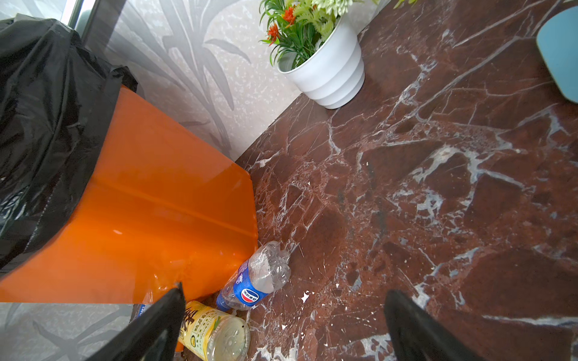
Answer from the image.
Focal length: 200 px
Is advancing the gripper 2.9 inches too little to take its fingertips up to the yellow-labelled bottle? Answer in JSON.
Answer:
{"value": true}
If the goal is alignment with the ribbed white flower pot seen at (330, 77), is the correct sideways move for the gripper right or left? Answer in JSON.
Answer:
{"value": "right"}
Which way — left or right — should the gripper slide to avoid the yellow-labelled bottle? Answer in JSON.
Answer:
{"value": "right"}
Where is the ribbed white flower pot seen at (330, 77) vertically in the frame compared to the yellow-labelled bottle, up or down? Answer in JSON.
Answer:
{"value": "up"}
